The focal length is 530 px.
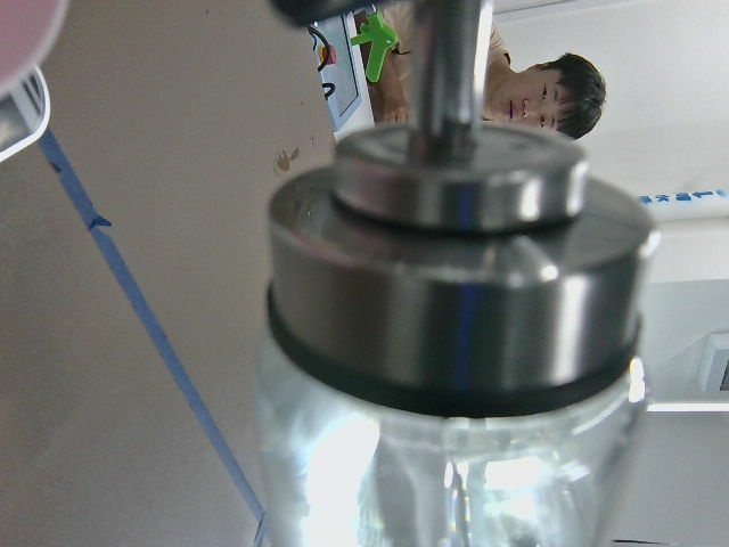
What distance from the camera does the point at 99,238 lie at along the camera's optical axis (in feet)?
0.823

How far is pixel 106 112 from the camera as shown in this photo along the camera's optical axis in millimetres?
260

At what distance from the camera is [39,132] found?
0.646 feet

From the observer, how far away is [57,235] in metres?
0.227

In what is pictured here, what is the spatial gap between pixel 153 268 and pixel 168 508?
0.132 metres

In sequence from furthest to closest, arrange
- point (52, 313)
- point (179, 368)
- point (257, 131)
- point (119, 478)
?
point (257, 131), point (179, 368), point (119, 478), point (52, 313)

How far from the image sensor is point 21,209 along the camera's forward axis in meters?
0.210

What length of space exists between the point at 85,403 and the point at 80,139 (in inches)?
4.76

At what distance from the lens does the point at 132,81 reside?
28.1 cm

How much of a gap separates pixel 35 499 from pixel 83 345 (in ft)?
0.211

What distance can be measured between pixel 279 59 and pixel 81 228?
301mm

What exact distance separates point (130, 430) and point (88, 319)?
0.063 metres

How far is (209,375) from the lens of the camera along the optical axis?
0.337m

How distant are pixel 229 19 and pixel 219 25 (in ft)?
0.064

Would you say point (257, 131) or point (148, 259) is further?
point (257, 131)

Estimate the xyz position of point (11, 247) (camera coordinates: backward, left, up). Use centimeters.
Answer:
(-20.5, 13.8, 0.9)

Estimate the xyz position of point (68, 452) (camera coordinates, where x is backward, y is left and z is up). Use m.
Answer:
(-0.226, 0.128, -0.078)

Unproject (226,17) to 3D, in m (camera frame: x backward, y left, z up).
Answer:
(-0.387, 0.103, 0.187)

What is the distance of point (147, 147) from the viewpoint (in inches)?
11.42

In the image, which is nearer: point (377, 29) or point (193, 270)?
point (193, 270)

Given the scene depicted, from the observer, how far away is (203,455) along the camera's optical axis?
32.4 cm

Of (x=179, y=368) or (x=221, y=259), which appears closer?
(x=179, y=368)

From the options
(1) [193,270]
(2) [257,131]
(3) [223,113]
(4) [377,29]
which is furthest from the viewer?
(4) [377,29]
